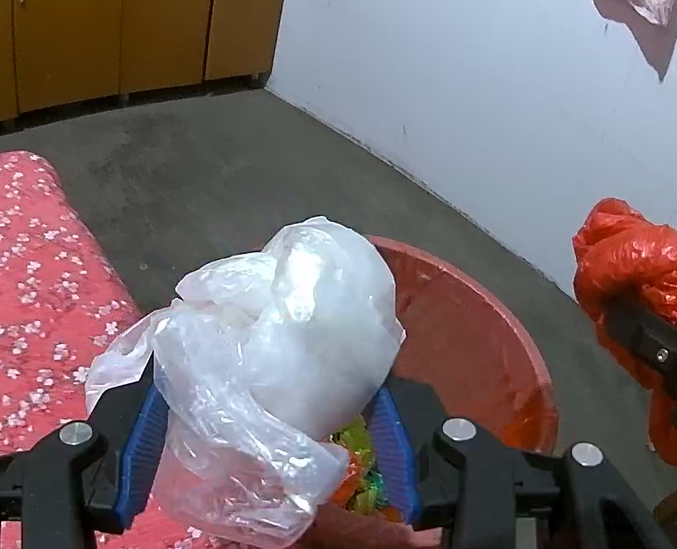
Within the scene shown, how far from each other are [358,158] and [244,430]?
5.351ft

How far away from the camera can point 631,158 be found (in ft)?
3.347

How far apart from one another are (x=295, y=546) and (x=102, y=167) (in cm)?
133.1

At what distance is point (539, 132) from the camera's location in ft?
3.927

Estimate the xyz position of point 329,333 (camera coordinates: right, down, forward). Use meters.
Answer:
(-0.002, 0.012, 0.091)

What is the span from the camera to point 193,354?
3.48 inches

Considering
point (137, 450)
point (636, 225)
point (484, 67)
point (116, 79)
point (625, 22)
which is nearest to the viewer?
point (137, 450)

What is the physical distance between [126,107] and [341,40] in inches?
35.56

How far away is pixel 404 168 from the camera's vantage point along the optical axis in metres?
1.613

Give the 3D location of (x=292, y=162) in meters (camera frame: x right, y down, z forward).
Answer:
(-0.157, -0.389, 1.512)

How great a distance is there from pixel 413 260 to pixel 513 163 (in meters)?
1.065

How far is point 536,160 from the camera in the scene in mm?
1242

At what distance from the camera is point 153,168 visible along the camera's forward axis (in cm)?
127.9

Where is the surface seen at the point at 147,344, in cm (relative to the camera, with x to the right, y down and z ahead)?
(-4.4, 1.7, 9.8)

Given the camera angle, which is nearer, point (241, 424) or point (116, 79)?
point (241, 424)

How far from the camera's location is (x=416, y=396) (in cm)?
9.5

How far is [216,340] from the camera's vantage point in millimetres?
90

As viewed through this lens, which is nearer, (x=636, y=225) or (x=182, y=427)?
(x=182, y=427)

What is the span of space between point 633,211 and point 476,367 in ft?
0.809

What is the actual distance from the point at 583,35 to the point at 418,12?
22.92 inches

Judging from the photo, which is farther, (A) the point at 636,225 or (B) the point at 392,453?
(A) the point at 636,225

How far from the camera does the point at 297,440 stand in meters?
0.087

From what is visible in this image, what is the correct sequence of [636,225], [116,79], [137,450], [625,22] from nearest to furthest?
[137,450] < [636,225] < [625,22] < [116,79]
